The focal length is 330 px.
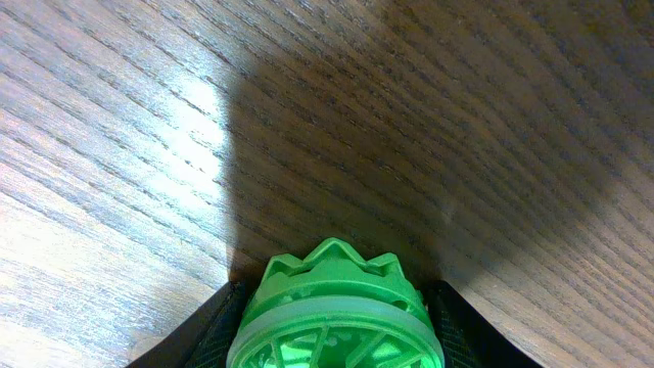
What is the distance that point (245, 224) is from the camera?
8.5 centimetres

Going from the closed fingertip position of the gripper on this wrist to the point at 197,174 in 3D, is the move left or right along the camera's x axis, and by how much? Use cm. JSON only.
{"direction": "left", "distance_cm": 3.0}

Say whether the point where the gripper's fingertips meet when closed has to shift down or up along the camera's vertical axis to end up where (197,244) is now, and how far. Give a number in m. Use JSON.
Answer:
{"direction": "up", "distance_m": 0.018}

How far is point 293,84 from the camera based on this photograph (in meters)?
0.068

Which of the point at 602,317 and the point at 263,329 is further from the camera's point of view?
the point at 602,317

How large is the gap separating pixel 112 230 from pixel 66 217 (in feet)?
0.037

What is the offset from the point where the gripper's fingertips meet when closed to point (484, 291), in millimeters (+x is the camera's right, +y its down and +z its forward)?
(46, -3, 1)

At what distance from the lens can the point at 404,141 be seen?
0.244 feet

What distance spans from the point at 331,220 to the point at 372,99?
0.104ft

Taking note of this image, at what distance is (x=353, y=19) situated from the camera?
0.063 meters

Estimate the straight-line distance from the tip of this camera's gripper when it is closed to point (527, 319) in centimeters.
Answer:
6.3

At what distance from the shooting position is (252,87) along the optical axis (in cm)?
6.9

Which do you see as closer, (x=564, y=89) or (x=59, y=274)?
(x=564, y=89)

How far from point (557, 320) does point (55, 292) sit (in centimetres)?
15.1

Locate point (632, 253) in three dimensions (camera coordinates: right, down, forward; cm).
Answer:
(8.3, 1.9, 9.0)

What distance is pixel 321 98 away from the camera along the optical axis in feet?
0.229

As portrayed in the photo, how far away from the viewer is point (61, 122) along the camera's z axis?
72 mm

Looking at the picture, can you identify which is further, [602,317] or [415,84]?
[602,317]

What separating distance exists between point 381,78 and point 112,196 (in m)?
0.070

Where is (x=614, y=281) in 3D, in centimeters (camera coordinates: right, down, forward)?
(8.2, 2.8, 9.5)

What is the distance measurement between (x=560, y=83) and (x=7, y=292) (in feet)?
0.504

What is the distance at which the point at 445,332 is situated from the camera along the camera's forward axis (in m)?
0.077

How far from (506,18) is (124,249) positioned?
0.344 feet

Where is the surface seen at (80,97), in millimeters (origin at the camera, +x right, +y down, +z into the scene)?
(-53, -18, 69)

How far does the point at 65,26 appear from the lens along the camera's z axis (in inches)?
2.48
